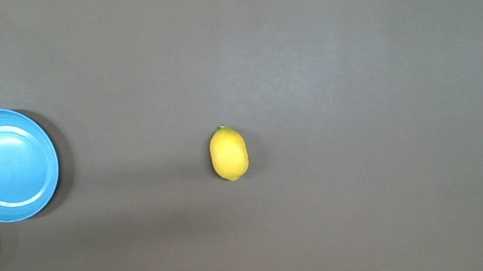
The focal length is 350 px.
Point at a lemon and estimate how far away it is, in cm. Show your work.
Location: (230, 157)
Edges: (223, 126), (234, 180)
Span in the image = sqrt((234 - 223)**2 + (180 - 126)**2) = 55 px
Physical span ~ 8.9 cm
Distance = focal length * physical span / span in the image = 350 * 8.9 / 55 = 56.6 cm
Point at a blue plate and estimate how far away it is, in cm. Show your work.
Location: (1, 164)
Edges: (1, 109), (1, 221)
Span in the image = 221 - 109 = 112 px
Physical span ~ 19.7 cm
Distance = focal length * physical span / span in the image = 350 * 19.7 / 112 = 61.6 cm
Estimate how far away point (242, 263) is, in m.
0.64
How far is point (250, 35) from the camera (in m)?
0.58
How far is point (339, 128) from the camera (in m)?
0.60
